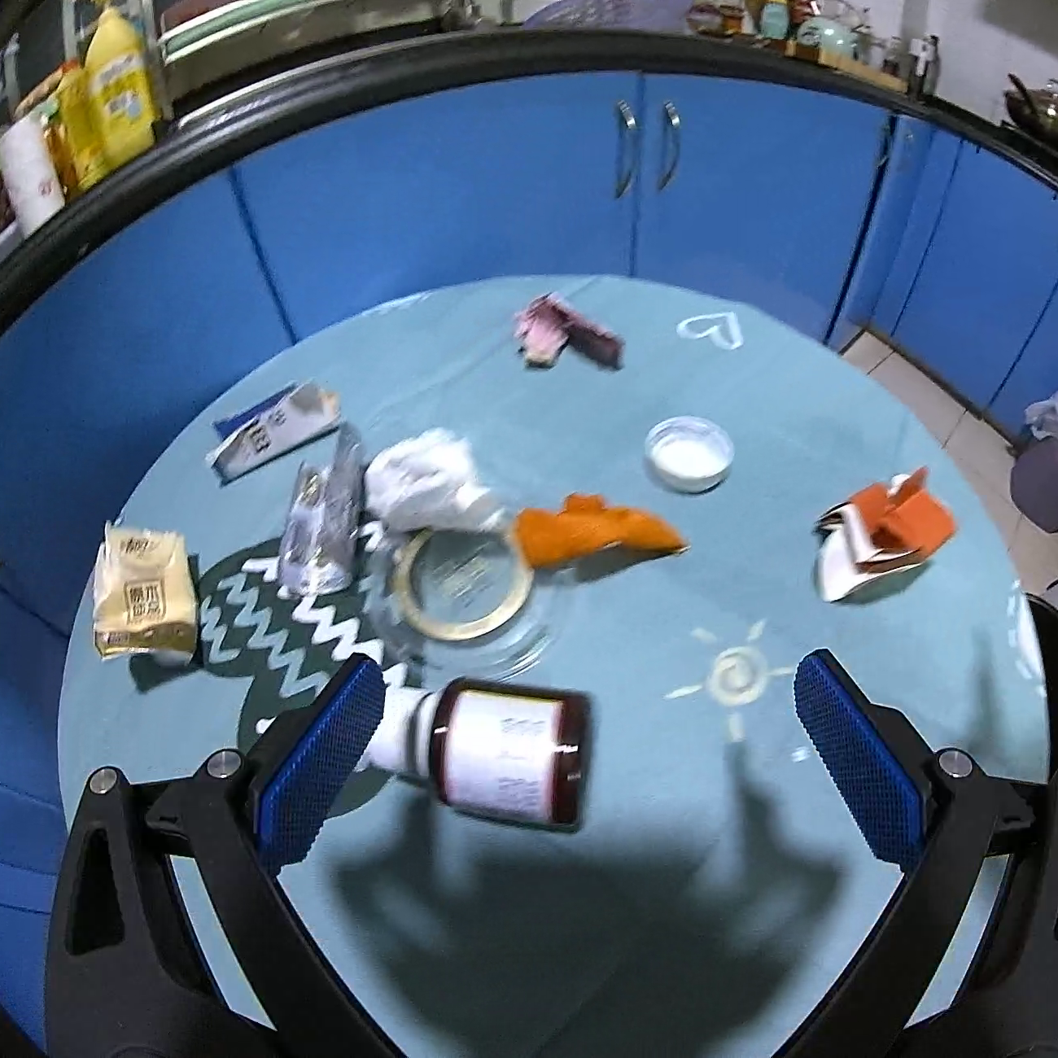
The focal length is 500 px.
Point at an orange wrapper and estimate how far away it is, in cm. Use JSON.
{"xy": [591, 534], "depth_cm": 19.1}
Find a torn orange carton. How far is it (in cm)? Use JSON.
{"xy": [884, 530], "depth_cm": 19.3}
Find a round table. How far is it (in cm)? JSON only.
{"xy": [767, 868], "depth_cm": 13.9}
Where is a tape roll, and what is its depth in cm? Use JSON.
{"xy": [465, 583], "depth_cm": 20.6}
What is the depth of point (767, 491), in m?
0.233
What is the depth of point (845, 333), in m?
1.181
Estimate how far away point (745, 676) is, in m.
0.182
